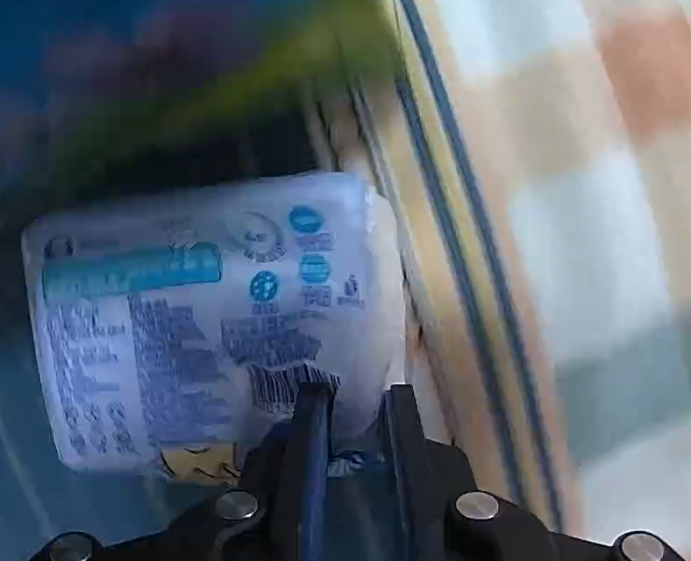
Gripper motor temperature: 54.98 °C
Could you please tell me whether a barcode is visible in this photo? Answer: Yes, there is.
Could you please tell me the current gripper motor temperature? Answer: 54.98 °C
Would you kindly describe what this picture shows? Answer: A dark two-fingered gripper is positioned over a white plastic package with printed text and blue-green labels, lying on dark blue fabric beside a striped and checked cloth.
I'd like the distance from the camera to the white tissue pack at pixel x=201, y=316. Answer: about 0.109 meters
